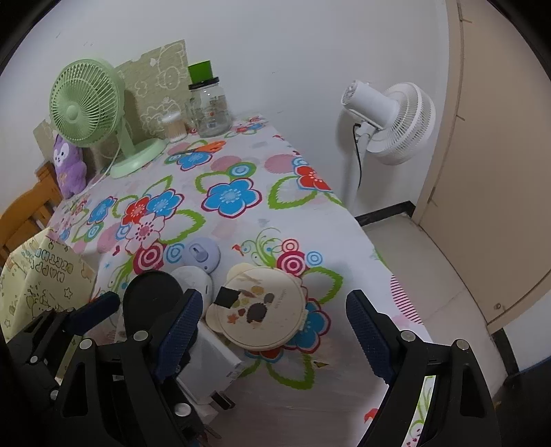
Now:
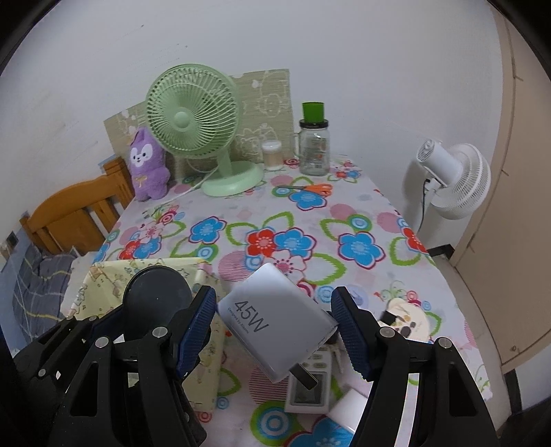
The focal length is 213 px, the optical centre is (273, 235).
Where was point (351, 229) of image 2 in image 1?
[227, 178]
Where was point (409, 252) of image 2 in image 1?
[299, 191]
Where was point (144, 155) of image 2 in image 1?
[62, 154]
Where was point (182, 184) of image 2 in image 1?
[99, 174]
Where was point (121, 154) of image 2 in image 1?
[49, 159]
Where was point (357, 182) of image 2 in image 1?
[256, 133]
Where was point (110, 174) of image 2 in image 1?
[42, 179]
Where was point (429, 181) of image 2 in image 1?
[359, 125]
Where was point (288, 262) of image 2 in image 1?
[150, 224]
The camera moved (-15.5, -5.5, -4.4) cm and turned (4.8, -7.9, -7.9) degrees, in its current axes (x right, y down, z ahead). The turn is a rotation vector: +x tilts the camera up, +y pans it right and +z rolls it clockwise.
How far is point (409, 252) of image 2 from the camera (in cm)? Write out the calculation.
In image 1: (299, 191)
Lens distortion: too large to triangulate
Depth by eye ≈ 30.6 cm
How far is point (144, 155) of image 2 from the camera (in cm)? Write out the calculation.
In image 1: (62, 154)
Lens distortion: too large to triangulate
Depth by eye ≈ 48.2 cm
